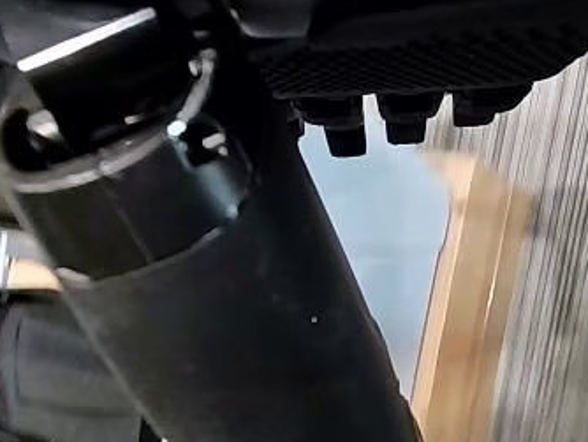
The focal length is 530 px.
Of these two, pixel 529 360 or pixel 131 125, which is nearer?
pixel 131 125

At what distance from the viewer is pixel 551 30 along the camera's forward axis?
61 mm

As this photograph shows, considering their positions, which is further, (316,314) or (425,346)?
(425,346)

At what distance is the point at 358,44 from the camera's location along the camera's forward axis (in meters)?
0.07

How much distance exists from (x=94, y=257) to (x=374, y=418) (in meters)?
0.05

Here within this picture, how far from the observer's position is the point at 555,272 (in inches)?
23.51

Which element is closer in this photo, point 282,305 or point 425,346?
point 282,305

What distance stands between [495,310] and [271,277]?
22.70 inches

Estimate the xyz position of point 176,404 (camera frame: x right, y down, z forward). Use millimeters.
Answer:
(-17, 26, 76)

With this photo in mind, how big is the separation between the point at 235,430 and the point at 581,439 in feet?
2.00

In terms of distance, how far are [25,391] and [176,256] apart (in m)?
0.50

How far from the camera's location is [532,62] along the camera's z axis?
0.222 feet

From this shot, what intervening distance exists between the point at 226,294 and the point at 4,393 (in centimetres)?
54.0

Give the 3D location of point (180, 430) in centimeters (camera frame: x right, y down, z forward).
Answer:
(-1.7, 3.1, 7.9)

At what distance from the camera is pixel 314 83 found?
0.08 metres

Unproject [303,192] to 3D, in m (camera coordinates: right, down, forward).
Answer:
(0.001, -0.004, 0.076)

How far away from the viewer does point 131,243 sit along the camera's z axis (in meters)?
0.07

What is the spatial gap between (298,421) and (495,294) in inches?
21.99

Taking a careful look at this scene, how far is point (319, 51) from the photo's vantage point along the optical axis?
67 millimetres

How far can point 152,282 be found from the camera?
0.07m

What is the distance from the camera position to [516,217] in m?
0.64
